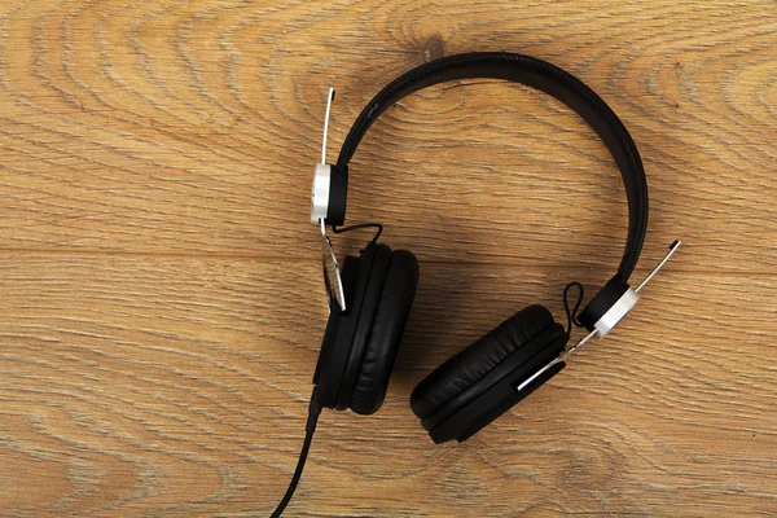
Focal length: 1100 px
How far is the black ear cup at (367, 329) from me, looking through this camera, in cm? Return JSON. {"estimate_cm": 50.9}
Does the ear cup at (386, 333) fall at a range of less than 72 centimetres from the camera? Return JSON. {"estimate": true}
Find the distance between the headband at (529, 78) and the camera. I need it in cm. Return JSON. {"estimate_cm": 54.5}
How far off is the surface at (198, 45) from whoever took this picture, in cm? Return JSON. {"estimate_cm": 56.4}
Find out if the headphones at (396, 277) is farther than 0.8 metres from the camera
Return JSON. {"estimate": false}
